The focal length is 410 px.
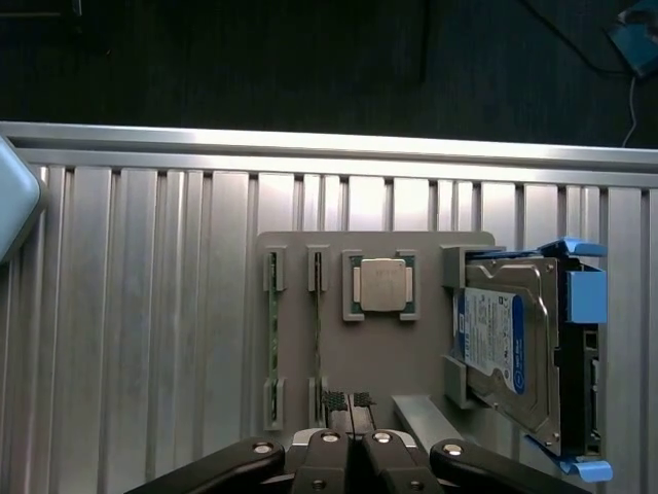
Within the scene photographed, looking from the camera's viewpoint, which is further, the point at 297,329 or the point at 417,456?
the point at 297,329

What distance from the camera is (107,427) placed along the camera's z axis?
340 millimetres

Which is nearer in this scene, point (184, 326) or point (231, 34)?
point (184, 326)

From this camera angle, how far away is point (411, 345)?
34.8 centimetres

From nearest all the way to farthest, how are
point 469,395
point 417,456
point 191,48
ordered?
1. point 417,456
2. point 469,395
3. point 191,48

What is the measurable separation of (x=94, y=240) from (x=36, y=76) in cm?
116.3

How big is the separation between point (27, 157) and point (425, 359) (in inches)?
15.15

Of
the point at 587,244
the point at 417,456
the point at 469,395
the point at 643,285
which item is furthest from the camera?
the point at 643,285

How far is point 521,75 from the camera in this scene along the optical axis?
1.264 m

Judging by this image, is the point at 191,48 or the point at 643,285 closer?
the point at 643,285

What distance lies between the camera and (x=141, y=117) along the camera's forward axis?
3.863 ft

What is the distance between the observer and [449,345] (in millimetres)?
350

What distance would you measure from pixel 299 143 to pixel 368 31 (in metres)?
1.072

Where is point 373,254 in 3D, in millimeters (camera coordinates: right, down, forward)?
(39, 3, 349)

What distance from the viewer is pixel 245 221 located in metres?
0.354

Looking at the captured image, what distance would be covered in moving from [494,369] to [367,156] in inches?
8.00

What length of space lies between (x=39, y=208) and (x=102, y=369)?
14.2 cm

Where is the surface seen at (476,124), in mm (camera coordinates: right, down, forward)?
(457, -393, 1241)

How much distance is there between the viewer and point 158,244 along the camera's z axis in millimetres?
350

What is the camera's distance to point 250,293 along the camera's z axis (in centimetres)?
35.1

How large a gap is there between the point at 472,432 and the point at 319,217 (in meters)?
0.229

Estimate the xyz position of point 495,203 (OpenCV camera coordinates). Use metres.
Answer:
(0.150, -0.044, 0.364)

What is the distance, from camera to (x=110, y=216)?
350 millimetres
